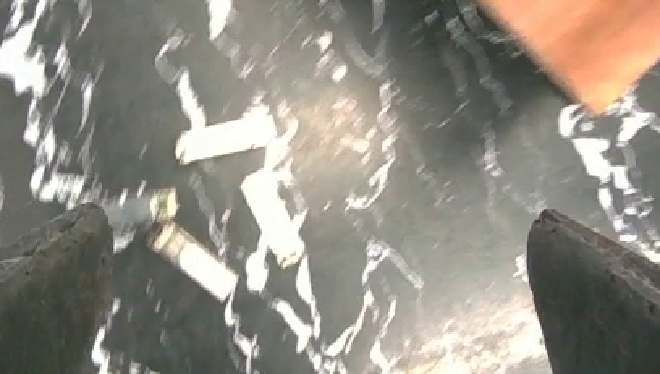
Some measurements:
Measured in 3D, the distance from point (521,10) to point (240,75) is 17.9 centimeters.
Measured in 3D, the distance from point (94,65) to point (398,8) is 19.3 centimeters.
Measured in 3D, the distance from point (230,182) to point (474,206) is 14.9 centimeters.
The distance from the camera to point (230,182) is 42.5 centimeters.
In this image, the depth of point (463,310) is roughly 42.6 centimeters.
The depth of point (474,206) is 43.0 centimeters.
